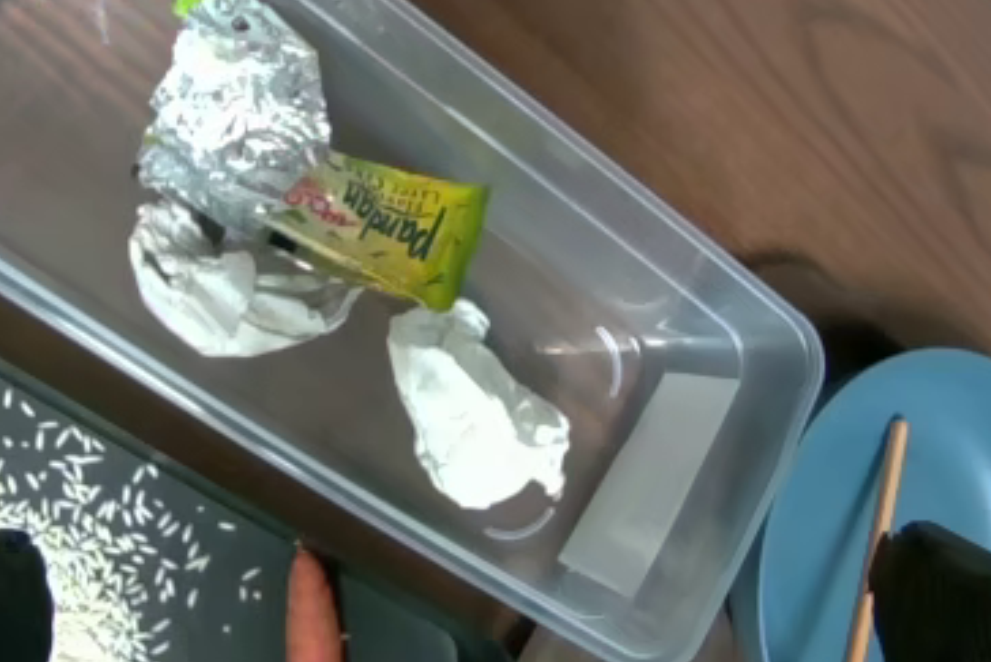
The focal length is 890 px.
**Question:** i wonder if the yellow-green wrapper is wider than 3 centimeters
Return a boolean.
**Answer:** true

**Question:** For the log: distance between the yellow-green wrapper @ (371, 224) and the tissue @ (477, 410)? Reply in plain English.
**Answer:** ~7.9 centimeters

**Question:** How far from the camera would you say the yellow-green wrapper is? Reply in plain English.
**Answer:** It's roughly 31.9 centimeters from the lens.

